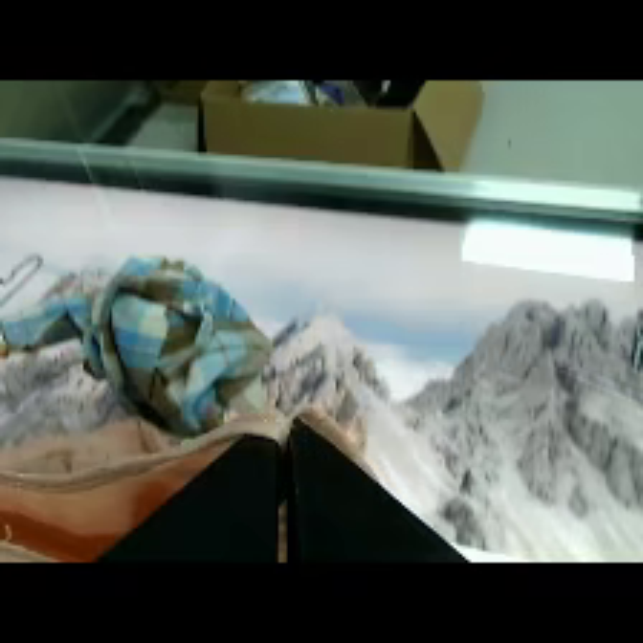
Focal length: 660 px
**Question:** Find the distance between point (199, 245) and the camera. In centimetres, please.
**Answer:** approximately 111.8 centimetres

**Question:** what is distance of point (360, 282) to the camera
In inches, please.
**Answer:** approximately 39.7 inches

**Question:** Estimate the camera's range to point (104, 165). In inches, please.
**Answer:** approximately 51.1 inches

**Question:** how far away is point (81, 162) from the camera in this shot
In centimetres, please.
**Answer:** approximately 130.8 centimetres

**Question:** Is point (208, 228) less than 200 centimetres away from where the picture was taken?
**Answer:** yep

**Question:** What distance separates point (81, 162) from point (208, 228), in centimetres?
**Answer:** approximately 35.1 centimetres

